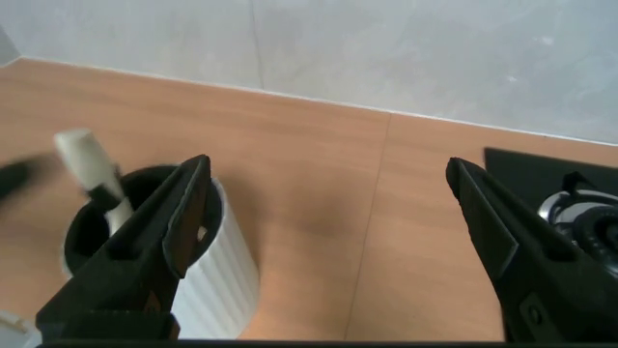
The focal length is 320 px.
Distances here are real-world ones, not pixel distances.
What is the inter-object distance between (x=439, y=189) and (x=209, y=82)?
2.102 ft

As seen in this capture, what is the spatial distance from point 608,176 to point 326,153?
0.538 metres

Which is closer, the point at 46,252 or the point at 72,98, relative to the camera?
the point at 46,252

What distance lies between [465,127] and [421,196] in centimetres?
21.9

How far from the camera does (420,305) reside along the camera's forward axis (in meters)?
0.441

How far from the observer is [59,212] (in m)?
0.579

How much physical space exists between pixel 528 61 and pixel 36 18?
4.002 ft

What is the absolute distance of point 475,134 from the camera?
0.667 meters

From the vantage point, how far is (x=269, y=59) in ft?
2.450

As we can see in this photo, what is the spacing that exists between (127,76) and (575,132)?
1.117 meters

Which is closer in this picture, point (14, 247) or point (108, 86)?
point (14, 247)

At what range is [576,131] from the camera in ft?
2.176

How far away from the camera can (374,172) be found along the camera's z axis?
630mm

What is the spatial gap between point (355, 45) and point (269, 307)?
53.3 centimetres

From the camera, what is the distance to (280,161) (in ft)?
2.153

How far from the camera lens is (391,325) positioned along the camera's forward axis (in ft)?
1.393

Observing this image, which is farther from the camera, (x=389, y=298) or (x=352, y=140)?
(x=352, y=140)

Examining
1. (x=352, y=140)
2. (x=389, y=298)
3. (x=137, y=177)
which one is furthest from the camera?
(x=352, y=140)

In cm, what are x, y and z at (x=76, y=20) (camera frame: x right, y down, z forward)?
(-61.1, -40.8, 82.7)

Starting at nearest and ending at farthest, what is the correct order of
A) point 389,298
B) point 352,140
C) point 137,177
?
1. point 137,177
2. point 389,298
3. point 352,140

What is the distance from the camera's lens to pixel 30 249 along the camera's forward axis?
0.524 meters

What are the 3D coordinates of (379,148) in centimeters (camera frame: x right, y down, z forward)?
(15.2, -5.4, 66.5)

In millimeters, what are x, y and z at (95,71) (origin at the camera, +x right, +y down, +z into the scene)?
(-619, -302, 912)
